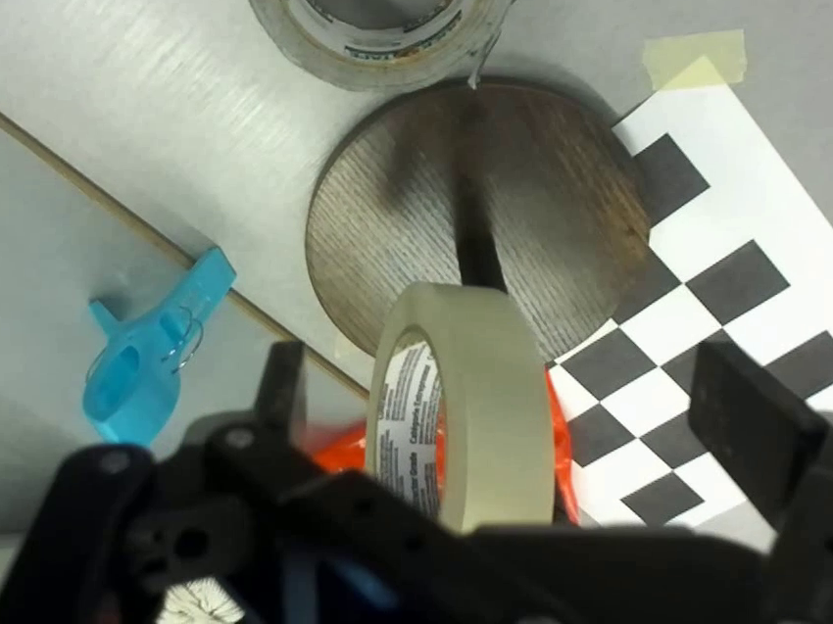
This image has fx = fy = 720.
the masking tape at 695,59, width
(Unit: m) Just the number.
0.023
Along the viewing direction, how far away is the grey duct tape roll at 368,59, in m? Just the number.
0.286
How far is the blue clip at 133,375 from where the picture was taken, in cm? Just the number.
31.5
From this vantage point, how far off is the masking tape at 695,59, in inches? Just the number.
12.8
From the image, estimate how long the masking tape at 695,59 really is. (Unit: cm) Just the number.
4.4
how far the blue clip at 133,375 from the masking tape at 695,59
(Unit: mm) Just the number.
288
